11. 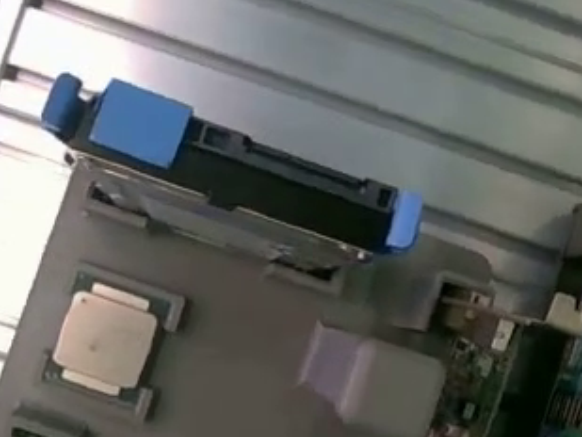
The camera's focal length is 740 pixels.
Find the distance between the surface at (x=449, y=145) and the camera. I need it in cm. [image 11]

40.6 cm

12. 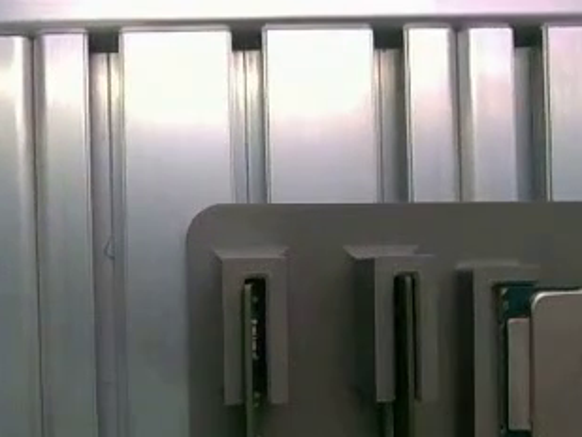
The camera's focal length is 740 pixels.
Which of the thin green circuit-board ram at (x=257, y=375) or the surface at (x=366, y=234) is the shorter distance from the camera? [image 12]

the thin green circuit-board ram at (x=257, y=375)

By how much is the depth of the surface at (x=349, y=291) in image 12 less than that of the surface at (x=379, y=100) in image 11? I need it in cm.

19.7 cm

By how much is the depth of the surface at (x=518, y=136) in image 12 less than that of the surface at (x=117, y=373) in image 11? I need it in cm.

12.4 cm

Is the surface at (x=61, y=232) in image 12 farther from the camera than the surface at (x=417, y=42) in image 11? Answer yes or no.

no

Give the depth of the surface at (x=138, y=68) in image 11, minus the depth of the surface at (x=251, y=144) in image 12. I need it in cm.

17.2 cm

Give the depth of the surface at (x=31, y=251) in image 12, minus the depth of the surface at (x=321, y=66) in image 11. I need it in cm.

-19.7 cm

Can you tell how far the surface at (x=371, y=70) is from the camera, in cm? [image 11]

40.0 cm

